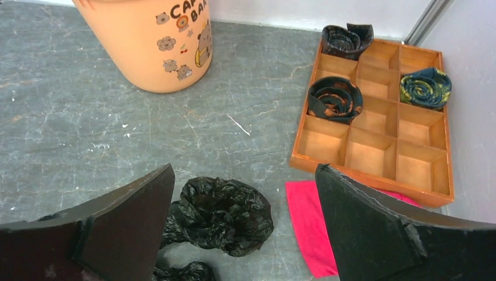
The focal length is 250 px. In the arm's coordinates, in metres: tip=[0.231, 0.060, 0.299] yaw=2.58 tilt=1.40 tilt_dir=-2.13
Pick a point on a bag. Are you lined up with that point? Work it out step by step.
Bag: at (225, 213)
Where the gripper would land if lowered straight down: (247, 235)
Offset right in the image ≈ -0.031 m
Offset up in the image ≈ 0.027 m
Image right, in the arm's axes = (cos(yaw), sin(yaw)) = (cos(2.58), sin(2.58)) = (-0.846, 0.533)
Image up, in the arm's axes = (-sin(yaw), cos(yaw)) = (-0.533, -0.846)
Move = offset right × image right + offset up × image up = -0.031 × (-0.846, 0.533) + 0.027 × (-0.533, -0.846) = (0.012, -0.039) m
New position = tip + move = (0.231, 0.060) + (0.012, -0.039) = (0.243, 0.021) m
Distance to move = √(0.012² + (-0.039)²) = 0.041 m
Lined up (within 0.02 m)? 0.041 ≥ 0.02, so no
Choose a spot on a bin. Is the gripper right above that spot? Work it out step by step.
Bin: at (149, 41)
Where the gripper would land if lowered straight down: (247, 235)
Offset right in the image ≈ -0.160 m
Offset up in the image ≈ 0.284 m
Image right, in the arm's axes = (cos(yaw), sin(yaw)) = (cos(2.58), sin(2.58)) = (-0.846, 0.533)
Image up, in the arm's axes = (-sin(yaw), cos(yaw)) = (-0.533, -0.846)
Move = offset right × image right + offset up × image up = -0.160 × (-0.846, 0.533) + 0.284 × (-0.533, -0.846) = (-0.016, -0.326) m
New position = tip + move = (0.231, 0.060) + (-0.016, -0.326) = (0.215, -0.266) m
Distance to move = √((-0.016)² + (-0.326)²) = 0.326 m
Lined up (within 0.02 m)? 0.326 ≥ 0.02, so no
